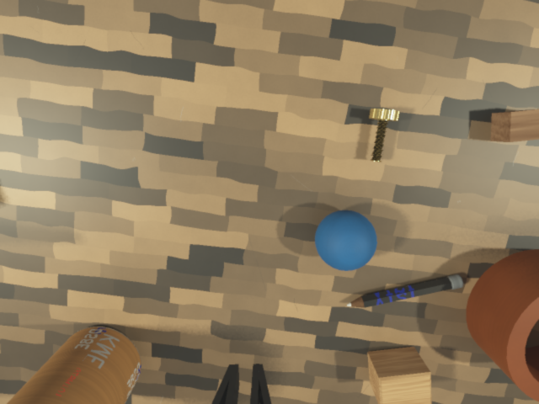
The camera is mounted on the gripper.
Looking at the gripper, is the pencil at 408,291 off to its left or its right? right
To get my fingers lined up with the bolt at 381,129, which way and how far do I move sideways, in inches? right 3.4 inches
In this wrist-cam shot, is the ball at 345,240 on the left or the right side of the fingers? right
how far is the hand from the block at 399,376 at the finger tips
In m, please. 0.179 meters
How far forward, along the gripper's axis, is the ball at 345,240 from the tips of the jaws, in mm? 100 millimeters
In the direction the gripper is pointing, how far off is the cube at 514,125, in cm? 11.9 centimeters
